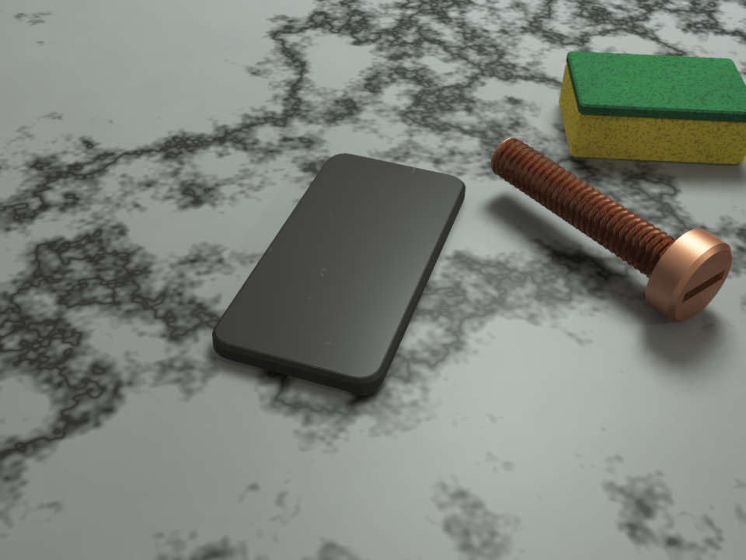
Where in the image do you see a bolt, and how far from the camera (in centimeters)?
(623, 232), 40.1 centimeters

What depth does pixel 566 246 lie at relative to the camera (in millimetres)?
432

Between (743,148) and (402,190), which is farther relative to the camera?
(743,148)

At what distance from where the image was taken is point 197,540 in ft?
1.01

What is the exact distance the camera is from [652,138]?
1.563 feet

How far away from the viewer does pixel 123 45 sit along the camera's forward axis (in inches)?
22.24

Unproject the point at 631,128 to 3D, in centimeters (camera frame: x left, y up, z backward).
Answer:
(-12.8, 7.5, -47.3)

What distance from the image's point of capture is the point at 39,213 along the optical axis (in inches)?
17.25

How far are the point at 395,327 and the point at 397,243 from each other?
0.175 feet

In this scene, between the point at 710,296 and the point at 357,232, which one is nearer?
the point at 710,296

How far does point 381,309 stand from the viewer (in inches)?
15.11

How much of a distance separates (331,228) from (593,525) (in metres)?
0.17

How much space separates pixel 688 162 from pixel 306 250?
209 millimetres

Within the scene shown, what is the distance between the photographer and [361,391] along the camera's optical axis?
0.36 metres

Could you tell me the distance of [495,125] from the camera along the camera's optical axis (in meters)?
0.51

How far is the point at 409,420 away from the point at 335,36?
1.015 feet

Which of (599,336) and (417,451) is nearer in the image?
(417,451)

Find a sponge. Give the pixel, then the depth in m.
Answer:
[653, 108], 0.466 m

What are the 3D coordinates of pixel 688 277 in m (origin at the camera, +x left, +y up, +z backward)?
(-0.123, 0.001, -0.371)
